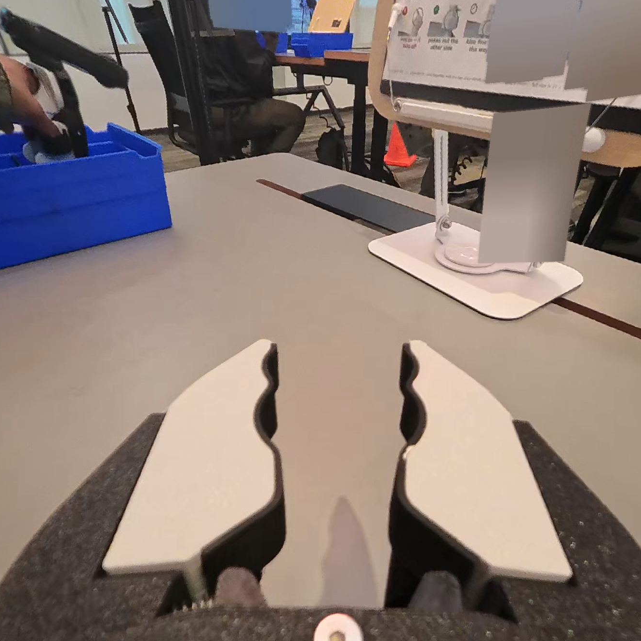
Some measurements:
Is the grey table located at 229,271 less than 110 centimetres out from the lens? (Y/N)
Y
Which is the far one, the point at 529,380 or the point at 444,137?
the point at 444,137
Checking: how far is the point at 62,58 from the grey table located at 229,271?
~31.9 centimetres
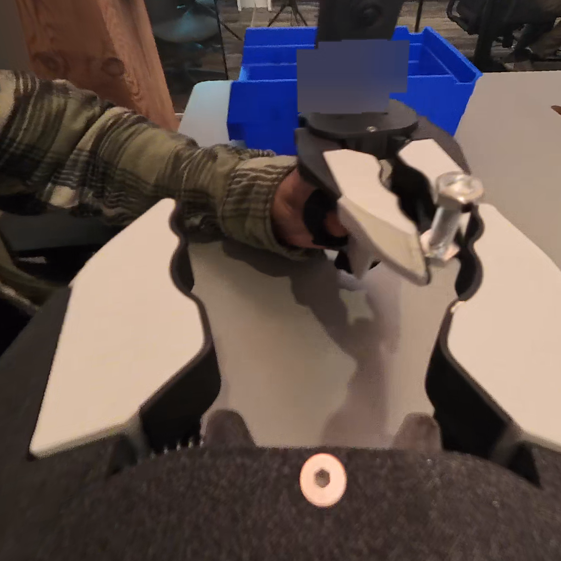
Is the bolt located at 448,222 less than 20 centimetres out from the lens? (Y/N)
Y
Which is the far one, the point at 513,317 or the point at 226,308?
the point at 226,308
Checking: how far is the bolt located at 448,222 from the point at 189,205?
~26.5 centimetres
